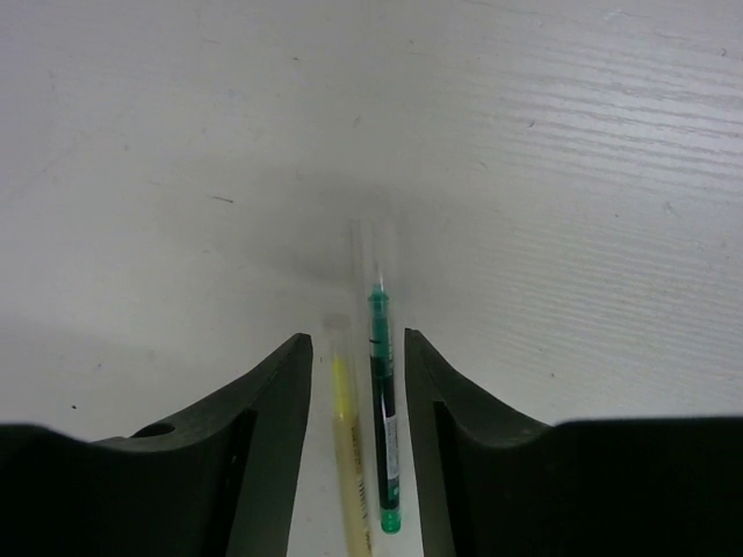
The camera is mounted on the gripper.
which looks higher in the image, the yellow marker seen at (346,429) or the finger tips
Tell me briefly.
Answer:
The finger tips are higher in the image.
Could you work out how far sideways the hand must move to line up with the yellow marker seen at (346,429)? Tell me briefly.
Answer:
Close to 0.7 cm left.
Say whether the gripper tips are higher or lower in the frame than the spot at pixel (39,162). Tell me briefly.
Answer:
The gripper tips are lower in the frame.
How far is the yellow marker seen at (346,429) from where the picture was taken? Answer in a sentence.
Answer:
The depth is 20.9 cm.
